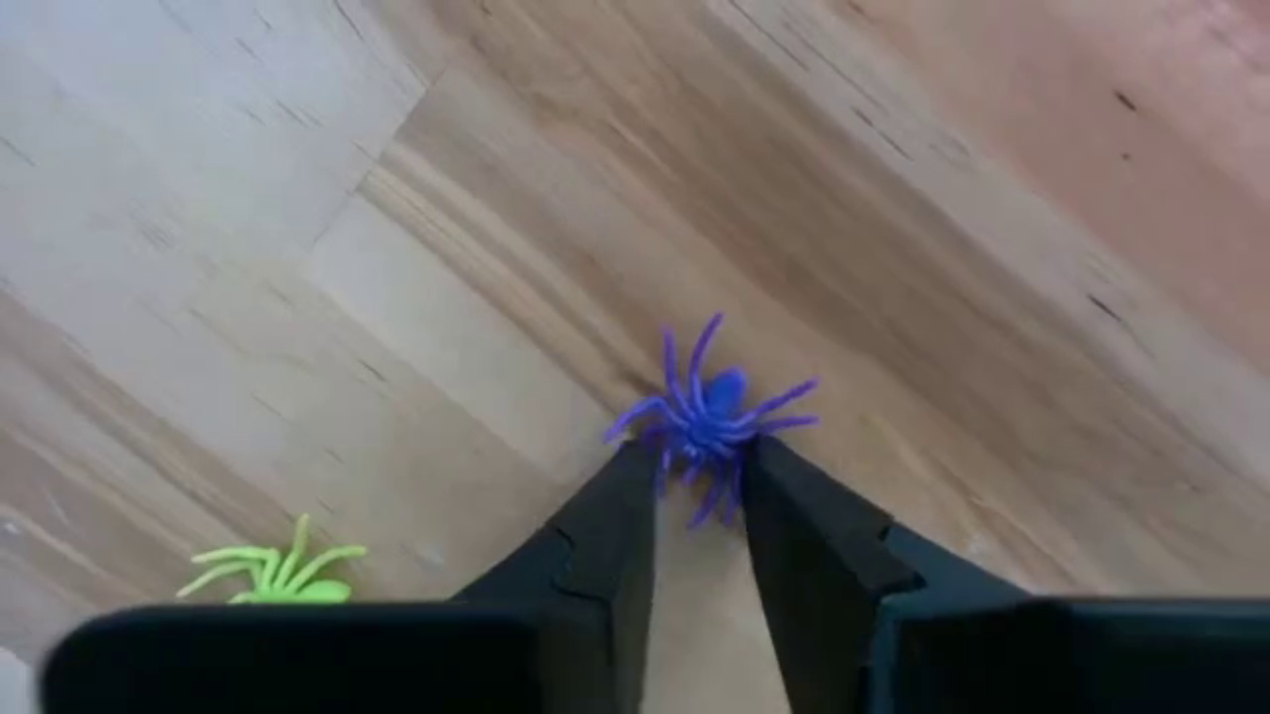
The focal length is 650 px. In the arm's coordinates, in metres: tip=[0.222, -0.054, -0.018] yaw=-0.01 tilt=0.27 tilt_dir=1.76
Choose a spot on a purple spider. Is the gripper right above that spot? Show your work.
Purple spider: at (709, 405)
Spot straight below the gripper: (708, 467)
Error right in the picture ≈ 0.000 m
Error up in the picture ≈ 0.011 m
Picture right, in the arm's axes = (cos(yaw), sin(yaw)) = (cos(-0.01), sin(-0.01)) = (1.000, -0.010)
Picture up, in the arm's axes = (-sin(yaw), cos(yaw)) = (0.010, 1.000)
Move = error right × picture right + error up × picture up = 0.000 × (1.000, -0.010) + 0.011 × (0.010, 1.000) = (0.000, 0.011) m
New position = tip + move = (0.222, -0.054) + (0.000, 0.011) = (0.222, -0.043) m
Distance to move = √(0.000² + 0.011²) = 0.011 m
Lined up (within 0.02 m)? 0.011 < 0.02, so yes
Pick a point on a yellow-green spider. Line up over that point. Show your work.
Yellow-green spider: at (278, 572)
Spot straight below the gripper: (708, 467)
Error right in the picture ≈ -0.075 m
Error up in the picture ≈ -0.019 m
Picture right, in the arm's axes = (cos(yaw), sin(yaw)) = (cos(-0.01), sin(-0.01)) = (1.000, -0.010)
Picture up, in the arm's axes = (-sin(yaw), cos(yaw)) = (0.010, 1.000)
Move = error right × picture right + error up × picture up = -0.075 × (1.000, -0.010) + (-0.019) × (0.010, 1.000) = (-0.075, -0.018) m
New position = tip + move = (0.222, -0.054) + (-0.075, -0.018) = (0.147, -0.072) m
Distance to move = √((-0.075)² + (-0.018)²) = 0.077 m
Already lined up (within 0.02 m)? 0.077 ≥ 0.02, so no
